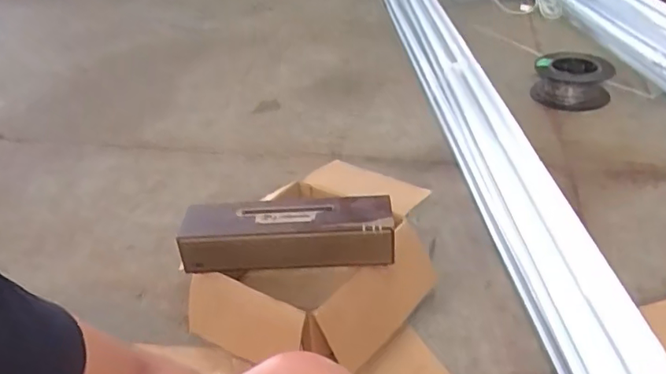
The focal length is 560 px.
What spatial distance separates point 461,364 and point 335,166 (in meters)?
0.540

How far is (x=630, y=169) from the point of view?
1.447m

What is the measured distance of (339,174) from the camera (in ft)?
4.229

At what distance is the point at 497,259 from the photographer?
1156 millimetres

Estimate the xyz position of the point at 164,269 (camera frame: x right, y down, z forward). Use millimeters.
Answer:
(-401, 196, 1327)

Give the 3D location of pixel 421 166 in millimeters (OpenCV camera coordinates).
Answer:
(234, -55, 1475)

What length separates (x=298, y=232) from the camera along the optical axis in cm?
100.2

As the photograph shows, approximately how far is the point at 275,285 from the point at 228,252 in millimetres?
186

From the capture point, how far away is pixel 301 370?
44.8 centimetres

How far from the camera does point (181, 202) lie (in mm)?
1627

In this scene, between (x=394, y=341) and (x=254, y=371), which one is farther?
(x=394, y=341)

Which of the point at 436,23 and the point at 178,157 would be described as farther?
the point at 436,23

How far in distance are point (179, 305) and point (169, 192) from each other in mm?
584

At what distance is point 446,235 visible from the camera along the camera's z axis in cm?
124.2

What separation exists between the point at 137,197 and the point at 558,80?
1.372 m

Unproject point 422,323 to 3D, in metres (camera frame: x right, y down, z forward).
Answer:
(0.175, 0.267, 1.093)

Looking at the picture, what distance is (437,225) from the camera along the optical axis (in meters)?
1.261

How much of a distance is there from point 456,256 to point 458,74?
87.9 cm

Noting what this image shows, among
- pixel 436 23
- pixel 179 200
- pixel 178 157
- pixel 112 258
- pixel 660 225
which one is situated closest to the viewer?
pixel 660 225

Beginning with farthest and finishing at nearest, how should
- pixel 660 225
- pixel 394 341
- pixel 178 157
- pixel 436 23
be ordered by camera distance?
pixel 436 23
pixel 178 157
pixel 660 225
pixel 394 341

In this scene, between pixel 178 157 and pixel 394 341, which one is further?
pixel 178 157

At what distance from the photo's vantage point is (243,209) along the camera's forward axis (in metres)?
1.060

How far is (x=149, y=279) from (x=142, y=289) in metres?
0.049
